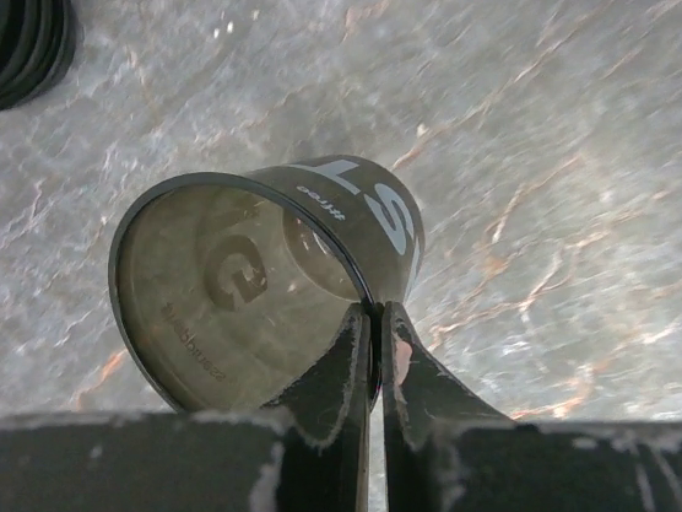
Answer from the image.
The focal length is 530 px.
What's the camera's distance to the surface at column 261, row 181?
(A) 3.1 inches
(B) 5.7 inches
B

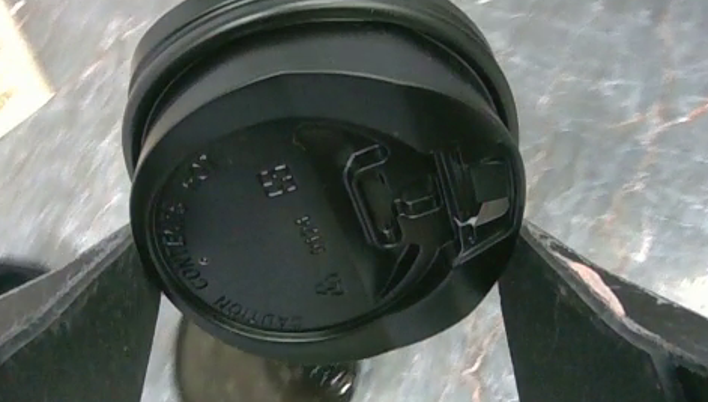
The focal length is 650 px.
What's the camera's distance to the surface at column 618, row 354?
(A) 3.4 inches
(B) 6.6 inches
A

